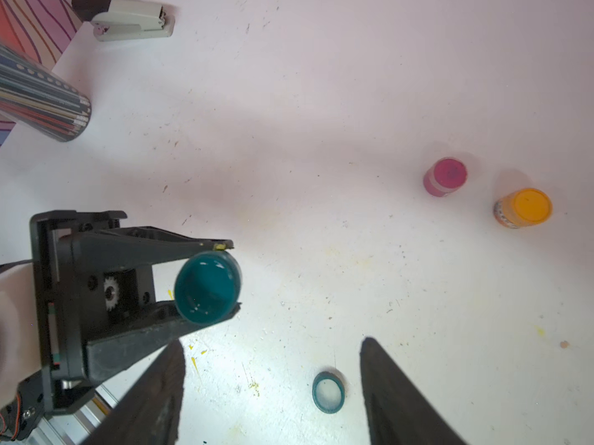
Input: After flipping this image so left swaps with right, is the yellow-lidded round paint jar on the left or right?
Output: left
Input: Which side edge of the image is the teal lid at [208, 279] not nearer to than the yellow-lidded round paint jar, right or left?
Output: right
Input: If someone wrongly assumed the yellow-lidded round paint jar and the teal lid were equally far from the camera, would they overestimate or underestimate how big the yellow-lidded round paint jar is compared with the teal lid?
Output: underestimate
